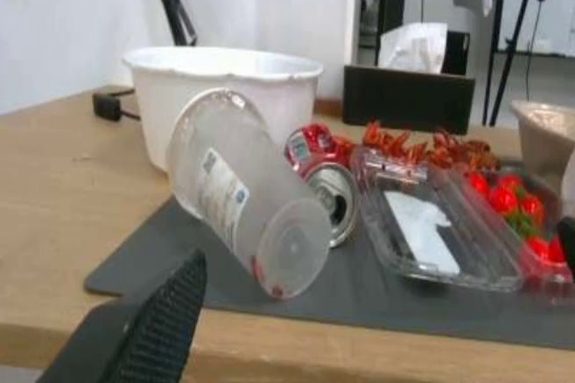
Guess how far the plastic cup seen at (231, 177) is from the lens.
27.7 centimetres
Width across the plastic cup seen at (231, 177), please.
6.9 centimetres
